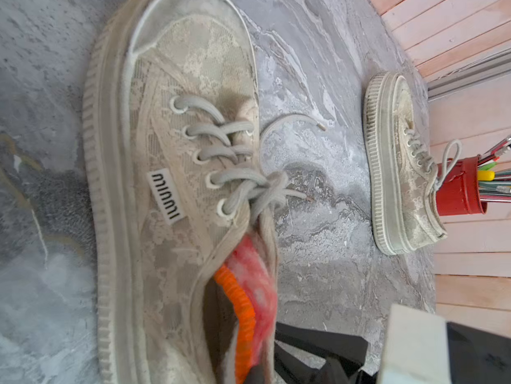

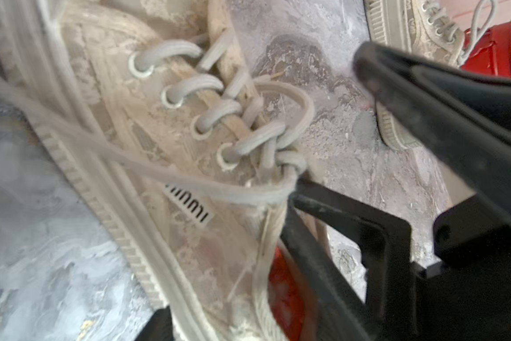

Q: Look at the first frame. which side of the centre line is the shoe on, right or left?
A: Right.
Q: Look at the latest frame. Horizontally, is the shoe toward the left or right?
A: Right.
